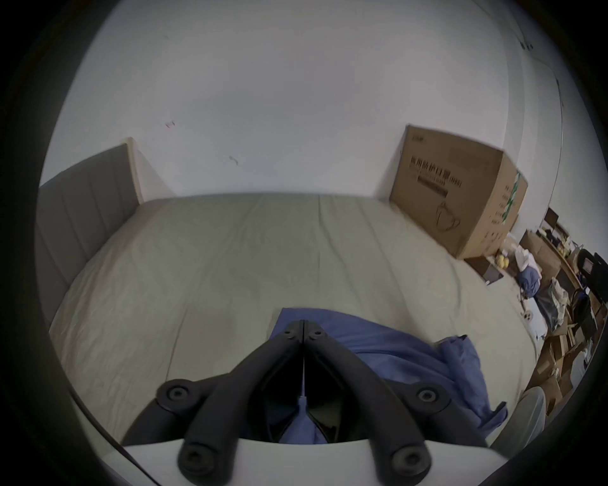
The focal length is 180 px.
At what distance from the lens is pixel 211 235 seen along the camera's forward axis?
535 mm

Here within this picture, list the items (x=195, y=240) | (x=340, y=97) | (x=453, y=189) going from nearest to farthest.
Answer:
(x=195, y=240)
(x=453, y=189)
(x=340, y=97)

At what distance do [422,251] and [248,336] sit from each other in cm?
64.4

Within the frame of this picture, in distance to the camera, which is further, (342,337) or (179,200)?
(179,200)

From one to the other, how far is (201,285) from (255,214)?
14.46 inches

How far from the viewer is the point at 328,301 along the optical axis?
1.257 feet

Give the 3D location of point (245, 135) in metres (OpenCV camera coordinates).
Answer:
(-0.273, -0.507, 0.715)

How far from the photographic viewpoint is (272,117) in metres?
0.686

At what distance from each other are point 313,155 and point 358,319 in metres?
0.780

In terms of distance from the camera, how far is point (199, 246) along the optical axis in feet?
1.598

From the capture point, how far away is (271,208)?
72.5cm

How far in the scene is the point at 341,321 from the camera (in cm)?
33.5

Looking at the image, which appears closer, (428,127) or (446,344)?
(446,344)

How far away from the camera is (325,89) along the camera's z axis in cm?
63.5

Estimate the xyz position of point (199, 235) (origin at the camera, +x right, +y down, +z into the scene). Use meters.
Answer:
(-0.346, -0.028, 0.531)

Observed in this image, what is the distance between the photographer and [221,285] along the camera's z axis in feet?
1.258

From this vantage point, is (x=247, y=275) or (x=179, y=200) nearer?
(x=247, y=275)

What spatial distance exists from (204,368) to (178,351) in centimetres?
6.5

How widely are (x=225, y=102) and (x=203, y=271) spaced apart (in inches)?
29.15

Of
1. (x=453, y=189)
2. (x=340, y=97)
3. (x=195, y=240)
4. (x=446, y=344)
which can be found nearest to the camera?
(x=446, y=344)

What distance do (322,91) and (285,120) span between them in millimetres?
231

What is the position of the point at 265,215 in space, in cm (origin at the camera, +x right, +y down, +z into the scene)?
(-14.8, -10.8, 67.3)

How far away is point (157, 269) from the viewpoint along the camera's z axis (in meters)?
0.383
